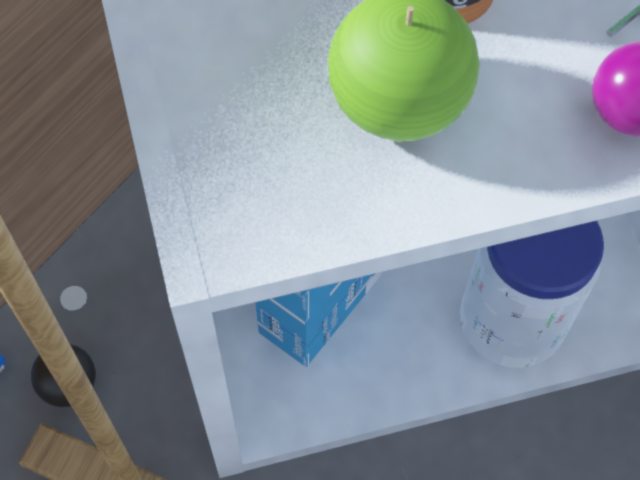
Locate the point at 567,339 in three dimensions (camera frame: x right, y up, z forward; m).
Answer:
(0.170, -0.068, 0.781)

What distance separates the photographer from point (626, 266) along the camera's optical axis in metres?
0.805

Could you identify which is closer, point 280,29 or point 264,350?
point 280,29

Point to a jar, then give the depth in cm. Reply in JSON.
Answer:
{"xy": [530, 293], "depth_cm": 66.4}

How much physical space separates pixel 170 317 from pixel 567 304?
0.285 metres

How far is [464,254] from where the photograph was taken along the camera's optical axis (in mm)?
809

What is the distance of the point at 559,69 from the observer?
0.544 meters

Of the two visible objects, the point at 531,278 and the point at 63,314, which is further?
the point at 63,314

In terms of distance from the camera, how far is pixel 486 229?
0.507 m

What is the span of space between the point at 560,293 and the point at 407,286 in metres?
0.158

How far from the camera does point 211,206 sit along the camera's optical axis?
511 millimetres

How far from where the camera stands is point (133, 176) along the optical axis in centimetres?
85.3

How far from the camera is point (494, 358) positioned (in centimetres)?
76.0

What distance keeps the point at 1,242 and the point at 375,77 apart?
0.172 m

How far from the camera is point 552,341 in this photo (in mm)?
732

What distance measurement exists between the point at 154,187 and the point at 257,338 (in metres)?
0.283

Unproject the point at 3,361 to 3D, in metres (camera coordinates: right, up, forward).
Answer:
(-0.216, -0.083, 0.774)

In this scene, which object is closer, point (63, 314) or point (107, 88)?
point (63, 314)
